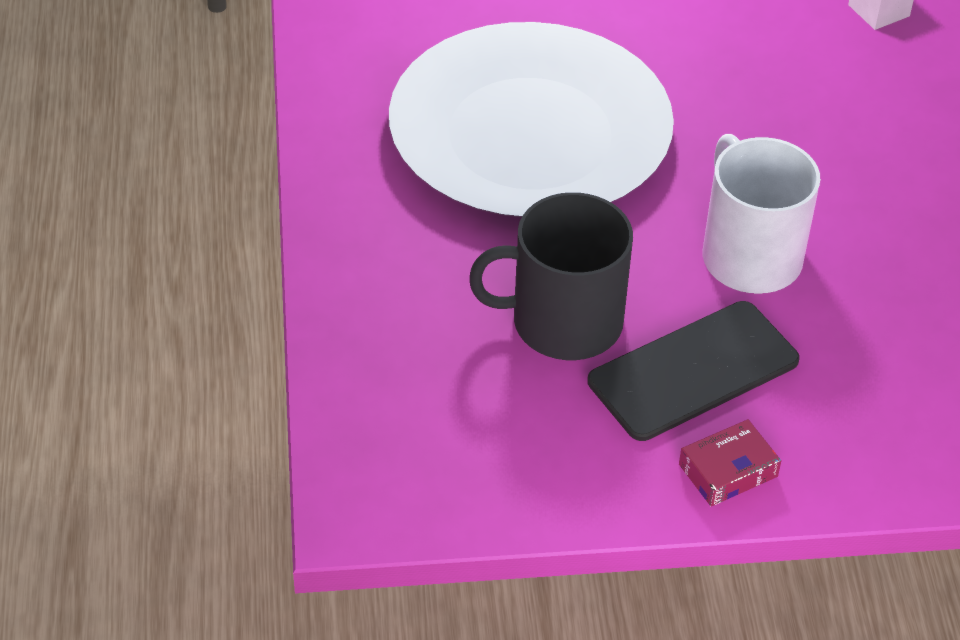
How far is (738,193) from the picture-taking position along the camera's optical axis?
5.427 feet

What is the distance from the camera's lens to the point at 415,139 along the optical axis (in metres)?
1.72

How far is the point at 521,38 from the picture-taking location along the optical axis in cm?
180.5

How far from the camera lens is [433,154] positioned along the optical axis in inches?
67.48

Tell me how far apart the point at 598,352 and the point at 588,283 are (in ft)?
0.29

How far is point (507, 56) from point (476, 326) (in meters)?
0.31

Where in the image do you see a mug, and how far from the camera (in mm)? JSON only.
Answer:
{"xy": [559, 297], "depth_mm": 1526}

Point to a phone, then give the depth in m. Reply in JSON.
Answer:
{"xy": [692, 370], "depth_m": 1.564}

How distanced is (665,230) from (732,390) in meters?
0.18

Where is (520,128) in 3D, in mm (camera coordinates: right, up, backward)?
(35, 167, -1748)

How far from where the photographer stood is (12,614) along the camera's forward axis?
2.29 metres

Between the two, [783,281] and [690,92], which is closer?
[783,281]

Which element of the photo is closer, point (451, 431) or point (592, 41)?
point (451, 431)

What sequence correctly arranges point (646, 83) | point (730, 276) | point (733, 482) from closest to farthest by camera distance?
point (733, 482)
point (730, 276)
point (646, 83)

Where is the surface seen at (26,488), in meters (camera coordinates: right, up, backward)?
(-0.545, -0.202, -2.409)

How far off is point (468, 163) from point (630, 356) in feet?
0.83

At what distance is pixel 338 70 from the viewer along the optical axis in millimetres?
1799

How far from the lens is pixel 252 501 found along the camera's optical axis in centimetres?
240.3

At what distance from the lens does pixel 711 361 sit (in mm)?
1571
